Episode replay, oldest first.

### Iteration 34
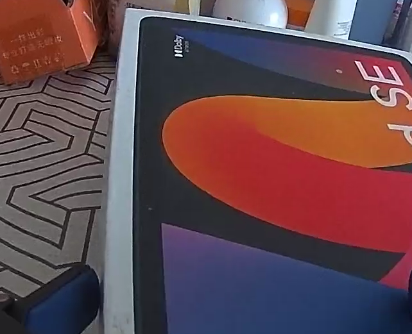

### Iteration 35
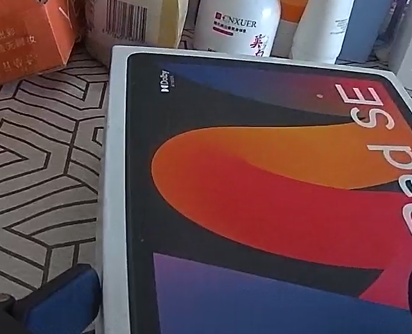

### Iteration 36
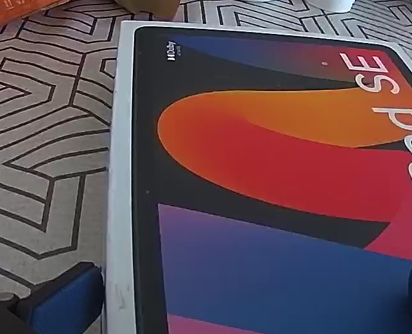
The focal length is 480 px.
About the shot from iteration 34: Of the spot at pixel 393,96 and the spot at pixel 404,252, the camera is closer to the spot at pixel 404,252.
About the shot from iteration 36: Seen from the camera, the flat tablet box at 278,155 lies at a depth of 19.1 cm.
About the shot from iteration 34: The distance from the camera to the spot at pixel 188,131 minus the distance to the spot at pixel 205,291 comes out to 4.4 cm.
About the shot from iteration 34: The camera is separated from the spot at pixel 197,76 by 20.0 cm.
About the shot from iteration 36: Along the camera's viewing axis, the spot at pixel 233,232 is 15.9 cm out.
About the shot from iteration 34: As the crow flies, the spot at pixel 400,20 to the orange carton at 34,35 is 40.9 cm.
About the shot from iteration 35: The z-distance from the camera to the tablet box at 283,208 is 18.1 cm.
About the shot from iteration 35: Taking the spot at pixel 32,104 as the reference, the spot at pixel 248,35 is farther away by 7.6 cm.
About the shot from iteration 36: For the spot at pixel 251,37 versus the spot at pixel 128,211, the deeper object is the spot at pixel 251,37.
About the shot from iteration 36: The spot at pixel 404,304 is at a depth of 14.3 cm.
